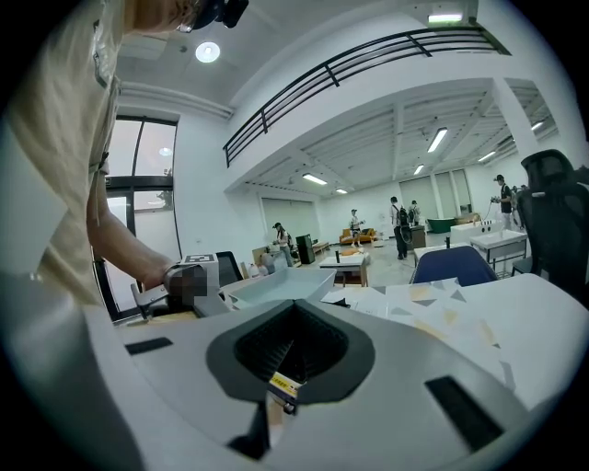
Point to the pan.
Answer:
[282, 284]

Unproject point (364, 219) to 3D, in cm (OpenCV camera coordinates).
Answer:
(299.0, -52.2, 549.2)

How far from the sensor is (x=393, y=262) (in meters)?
2.962

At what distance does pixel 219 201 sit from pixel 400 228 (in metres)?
4.670

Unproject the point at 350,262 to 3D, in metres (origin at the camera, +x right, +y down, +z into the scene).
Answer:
(0.715, 0.396, 1.681)

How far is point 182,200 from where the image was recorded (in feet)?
8.108

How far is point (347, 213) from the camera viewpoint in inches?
228.86

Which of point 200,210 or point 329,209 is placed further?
point 329,209

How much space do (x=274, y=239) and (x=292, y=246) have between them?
59.2 cm

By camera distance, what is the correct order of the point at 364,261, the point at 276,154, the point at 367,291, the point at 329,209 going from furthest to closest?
the point at 329,209, the point at 276,154, the point at 364,261, the point at 367,291

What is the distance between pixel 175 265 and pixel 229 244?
10.816 feet

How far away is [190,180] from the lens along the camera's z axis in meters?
2.609

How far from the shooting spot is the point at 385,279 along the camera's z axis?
233.0 cm

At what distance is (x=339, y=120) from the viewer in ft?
5.052

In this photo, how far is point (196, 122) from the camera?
8.672 ft

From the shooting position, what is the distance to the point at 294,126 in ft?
5.932

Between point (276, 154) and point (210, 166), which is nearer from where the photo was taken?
point (276, 154)

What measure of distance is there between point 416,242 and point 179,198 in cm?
587.5
